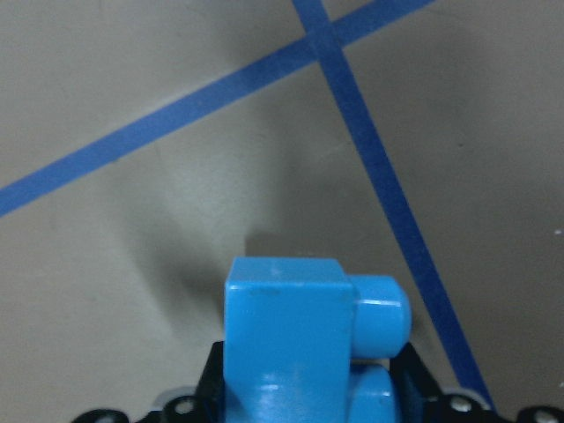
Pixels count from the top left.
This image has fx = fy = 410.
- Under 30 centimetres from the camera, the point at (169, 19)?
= yes
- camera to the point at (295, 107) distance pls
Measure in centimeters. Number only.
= 16.1
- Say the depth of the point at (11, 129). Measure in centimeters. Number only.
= 16.4
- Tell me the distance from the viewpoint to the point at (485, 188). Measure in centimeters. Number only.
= 16.3
